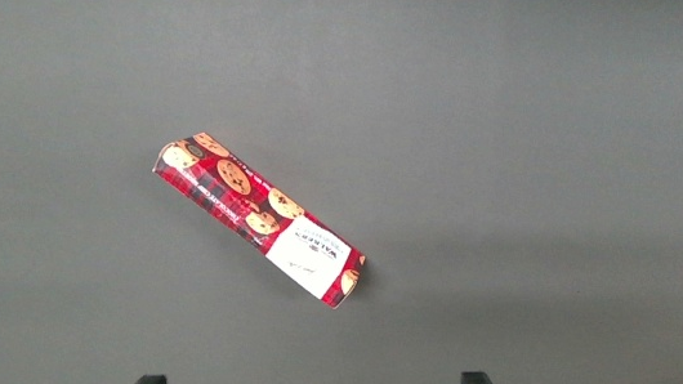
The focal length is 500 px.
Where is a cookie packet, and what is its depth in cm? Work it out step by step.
Position in the image: (196, 164)
Endpoints: (168, 143), (354, 286)
Size in the image = √((354 - 168)² + (286 - 143)²) = 235 px
Actual size ≈ 25.0 cm
Depth = focal length · actual size / size in the image = 500 · 25.0 / 235 = 53.2 cm
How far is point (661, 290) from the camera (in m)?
0.590
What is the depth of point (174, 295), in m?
0.589
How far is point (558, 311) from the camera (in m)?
0.597
